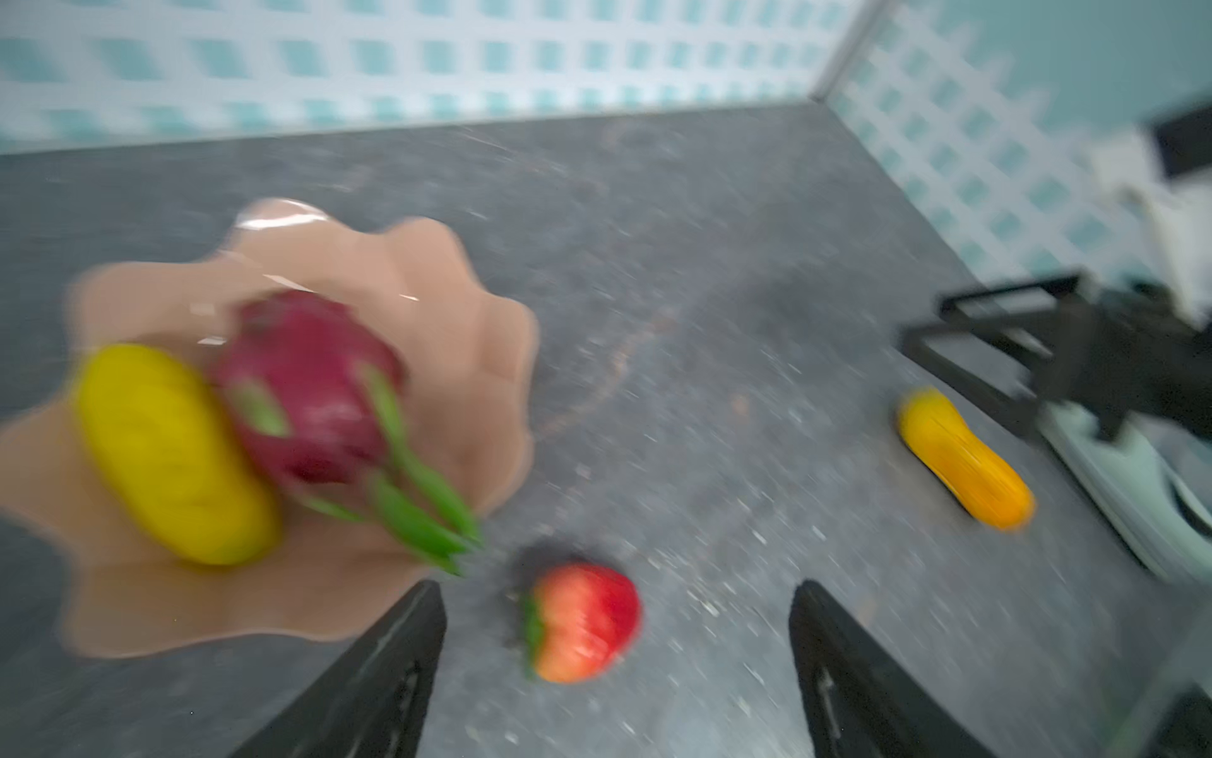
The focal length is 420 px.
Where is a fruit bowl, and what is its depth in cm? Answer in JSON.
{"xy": [145, 601], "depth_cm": 18.8}
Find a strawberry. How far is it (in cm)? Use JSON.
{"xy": [582, 604], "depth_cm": 23.5}
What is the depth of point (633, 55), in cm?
52.2
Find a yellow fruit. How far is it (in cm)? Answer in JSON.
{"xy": [986, 485], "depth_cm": 36.1}
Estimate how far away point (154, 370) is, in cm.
21.3
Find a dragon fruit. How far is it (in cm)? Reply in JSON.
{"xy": [308, 380], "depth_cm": 21.3}
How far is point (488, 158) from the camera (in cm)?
43.9
